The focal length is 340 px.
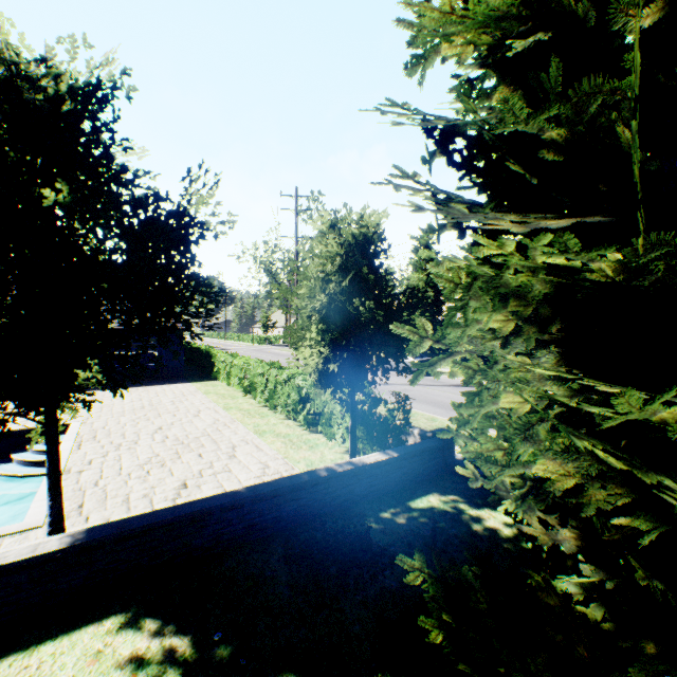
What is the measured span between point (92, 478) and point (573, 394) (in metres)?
9.62

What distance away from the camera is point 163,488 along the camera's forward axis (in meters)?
7.41

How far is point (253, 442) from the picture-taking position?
33.8 feet

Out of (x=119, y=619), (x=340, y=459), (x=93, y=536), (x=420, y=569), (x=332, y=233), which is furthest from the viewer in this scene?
(x=340, y=459)

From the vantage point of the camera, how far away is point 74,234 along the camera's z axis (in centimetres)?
405

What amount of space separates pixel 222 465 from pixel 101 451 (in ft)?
12.9

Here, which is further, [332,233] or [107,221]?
[332,233]

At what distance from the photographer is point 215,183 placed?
5457 millimetres

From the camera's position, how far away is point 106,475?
803cm

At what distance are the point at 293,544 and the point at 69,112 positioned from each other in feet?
23.0

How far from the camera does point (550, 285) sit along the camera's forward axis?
2299 millimetres

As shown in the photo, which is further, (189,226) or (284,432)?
(284,432)

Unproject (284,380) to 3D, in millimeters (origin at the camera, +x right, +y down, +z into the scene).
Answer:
(-2096, 1608, 13023)

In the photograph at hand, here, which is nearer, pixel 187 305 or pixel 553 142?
pixel 553 142

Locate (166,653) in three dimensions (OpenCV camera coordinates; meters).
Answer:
(-1.87, 3.42, 3.68)

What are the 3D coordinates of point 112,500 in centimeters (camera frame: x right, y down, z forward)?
(-458, 329, 687)

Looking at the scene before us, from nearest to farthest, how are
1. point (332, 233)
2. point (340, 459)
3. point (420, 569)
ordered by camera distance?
point (420, 569) < point (332, 233) < point (340, 459)

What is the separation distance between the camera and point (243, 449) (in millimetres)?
9773

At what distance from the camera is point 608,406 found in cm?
265

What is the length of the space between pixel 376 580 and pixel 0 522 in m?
10.1

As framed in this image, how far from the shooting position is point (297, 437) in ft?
35.5

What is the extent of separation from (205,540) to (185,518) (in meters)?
0.50

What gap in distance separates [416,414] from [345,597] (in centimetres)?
938
